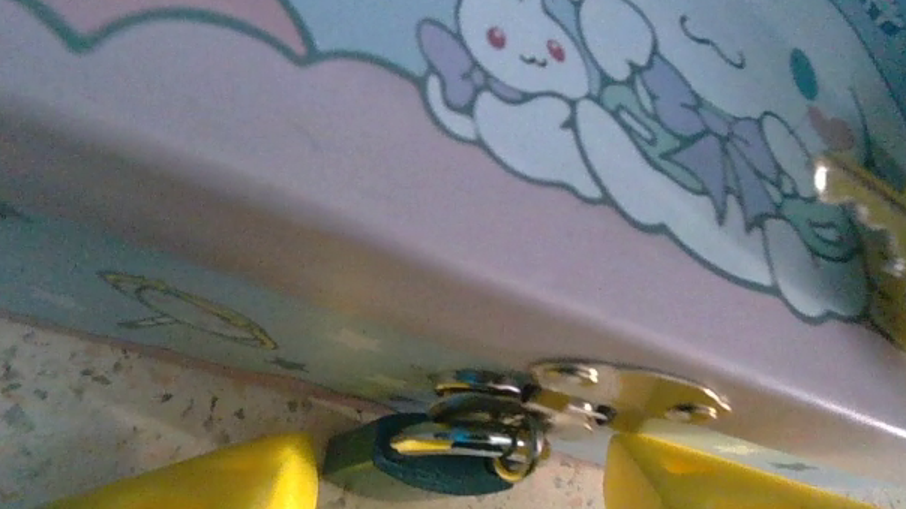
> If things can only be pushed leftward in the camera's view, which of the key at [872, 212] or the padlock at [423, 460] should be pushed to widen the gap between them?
The padlock
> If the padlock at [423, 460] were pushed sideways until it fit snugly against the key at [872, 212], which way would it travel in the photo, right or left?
Right
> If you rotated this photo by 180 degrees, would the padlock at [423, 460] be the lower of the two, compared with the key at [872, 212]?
No
